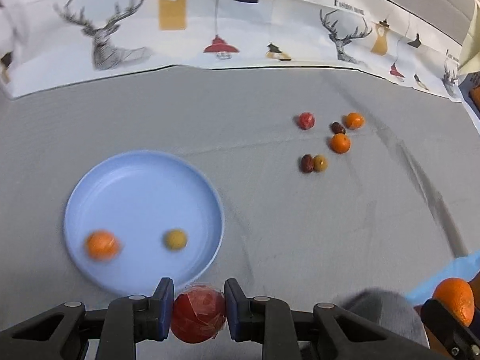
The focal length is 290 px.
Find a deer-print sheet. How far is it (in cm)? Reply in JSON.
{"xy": [94, 15], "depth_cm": 47.5}
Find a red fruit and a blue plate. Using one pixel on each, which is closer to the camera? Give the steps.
Red fruit: pixel (199, 309), depth ≈ 12.4 cm
Blue plate: pixel (140, 195), depth ≈ 38.6 cm
Depths: 12.4 < 38.6
Closer: red fruit
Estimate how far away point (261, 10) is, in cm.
55.3
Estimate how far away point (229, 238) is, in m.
0.39
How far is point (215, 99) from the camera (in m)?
0.50
